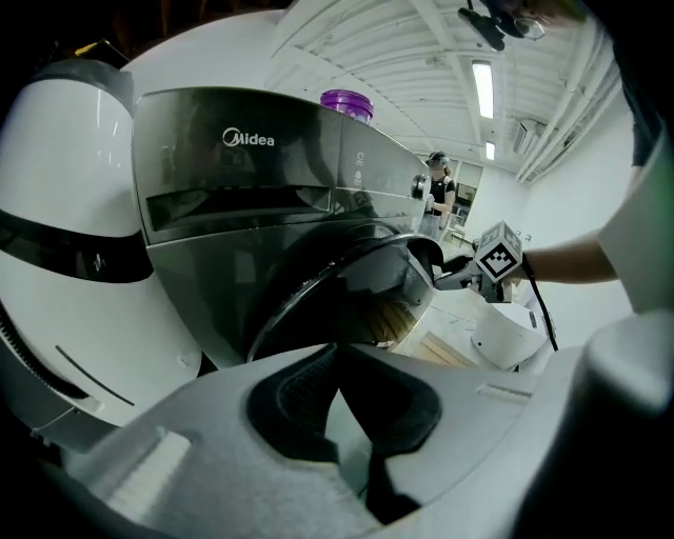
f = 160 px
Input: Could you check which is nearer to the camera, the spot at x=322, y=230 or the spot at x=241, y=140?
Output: the spot at x=241, y=140
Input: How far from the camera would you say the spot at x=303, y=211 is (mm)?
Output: about 174 mm
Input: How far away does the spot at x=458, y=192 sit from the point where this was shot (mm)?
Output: about 4064 mm
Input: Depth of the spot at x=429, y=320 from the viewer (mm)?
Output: about 1377 mm
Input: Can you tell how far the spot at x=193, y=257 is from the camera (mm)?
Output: about 123 mm
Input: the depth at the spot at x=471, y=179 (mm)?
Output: about 3663 mm
